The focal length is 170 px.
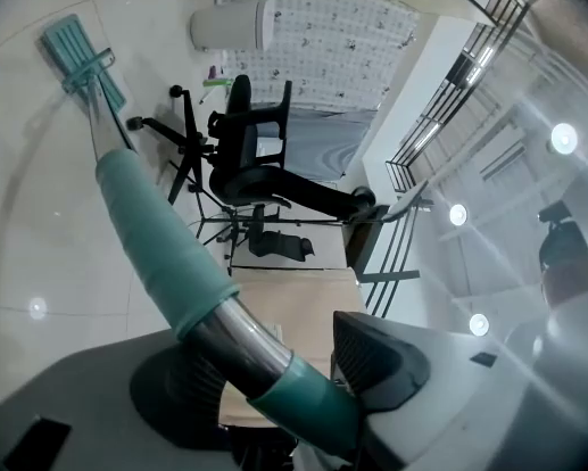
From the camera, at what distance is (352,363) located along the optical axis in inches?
3.42

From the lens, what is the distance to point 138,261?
0.072 meters

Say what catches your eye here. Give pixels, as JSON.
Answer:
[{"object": "teal-sleeved handle", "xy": [155, 245]}]

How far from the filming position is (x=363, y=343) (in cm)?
8.0

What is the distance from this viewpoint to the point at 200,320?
0.073 metres

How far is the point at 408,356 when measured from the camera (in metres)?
0.057

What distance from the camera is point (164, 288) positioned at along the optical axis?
2.83 inches

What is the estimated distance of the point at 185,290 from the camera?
0.074 meters
